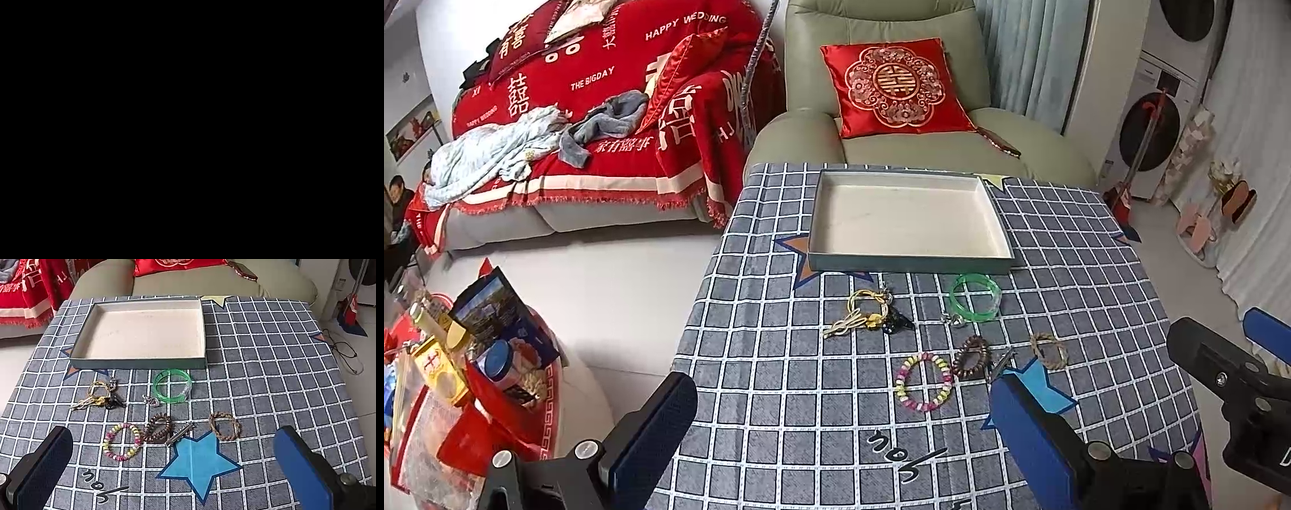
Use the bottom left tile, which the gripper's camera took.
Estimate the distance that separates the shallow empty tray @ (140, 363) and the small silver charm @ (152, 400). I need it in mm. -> 84
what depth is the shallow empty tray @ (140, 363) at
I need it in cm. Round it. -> 48
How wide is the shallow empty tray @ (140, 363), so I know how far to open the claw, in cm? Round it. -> 30
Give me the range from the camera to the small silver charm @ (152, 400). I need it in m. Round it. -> 0.44
